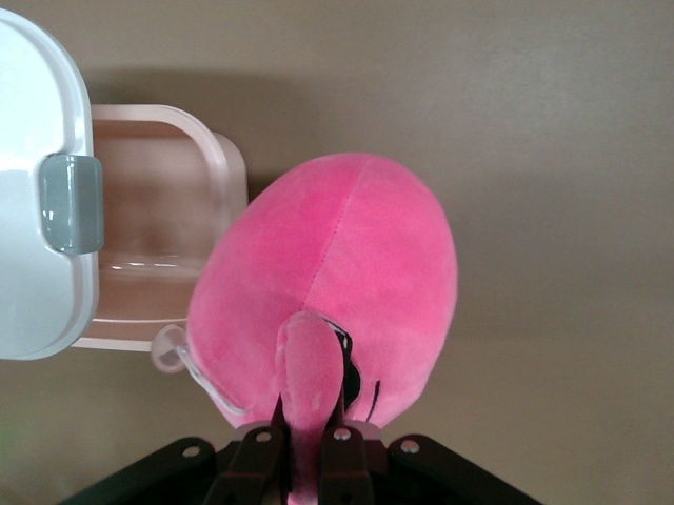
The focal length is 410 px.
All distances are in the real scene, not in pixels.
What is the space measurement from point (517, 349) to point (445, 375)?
0.319ft

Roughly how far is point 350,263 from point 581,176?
0.389 metres

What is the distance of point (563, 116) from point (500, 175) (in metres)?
0.088

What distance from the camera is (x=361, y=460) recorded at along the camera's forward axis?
103mm

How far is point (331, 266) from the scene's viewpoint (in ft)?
0.605

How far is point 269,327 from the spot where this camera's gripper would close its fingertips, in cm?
3.5

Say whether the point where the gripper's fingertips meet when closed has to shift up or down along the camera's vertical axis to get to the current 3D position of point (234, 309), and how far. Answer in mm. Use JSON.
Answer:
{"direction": "up", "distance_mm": 35}

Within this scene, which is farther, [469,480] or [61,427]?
[61,427]

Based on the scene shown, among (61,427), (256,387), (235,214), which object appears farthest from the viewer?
(61,427)

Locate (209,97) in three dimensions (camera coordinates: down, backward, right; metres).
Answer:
(-0.183, -0.473, -0.152)

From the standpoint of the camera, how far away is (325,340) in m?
0.145

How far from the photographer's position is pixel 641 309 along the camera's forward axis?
0.489 meters

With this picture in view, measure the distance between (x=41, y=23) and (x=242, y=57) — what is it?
0.793 feet

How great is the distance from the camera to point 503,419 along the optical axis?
0.552 m

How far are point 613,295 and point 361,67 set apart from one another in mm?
401

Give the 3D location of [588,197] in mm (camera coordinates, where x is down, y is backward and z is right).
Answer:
(-65, -460, 283)

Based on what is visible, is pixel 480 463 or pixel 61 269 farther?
pixel 480 463

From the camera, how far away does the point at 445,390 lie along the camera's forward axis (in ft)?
1.803

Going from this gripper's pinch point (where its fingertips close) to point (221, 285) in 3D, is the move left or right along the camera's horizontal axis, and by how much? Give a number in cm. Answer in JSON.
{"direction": "left", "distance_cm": 4.3}

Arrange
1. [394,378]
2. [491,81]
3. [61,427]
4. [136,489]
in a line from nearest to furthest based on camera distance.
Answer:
[136,489] < [394,378] < [491,81] < [61,427]

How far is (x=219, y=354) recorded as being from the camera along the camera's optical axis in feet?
0.565

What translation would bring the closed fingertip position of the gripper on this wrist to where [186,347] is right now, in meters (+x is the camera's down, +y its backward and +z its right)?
(-0.018, -0.017, -0.057)

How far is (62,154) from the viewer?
271 mm

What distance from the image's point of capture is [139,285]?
1.629ft

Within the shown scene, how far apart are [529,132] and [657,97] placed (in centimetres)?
13.0

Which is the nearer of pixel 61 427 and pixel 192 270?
pixel 192 270

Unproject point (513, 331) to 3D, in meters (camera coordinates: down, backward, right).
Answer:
(0.099, -0.515, 0.221)
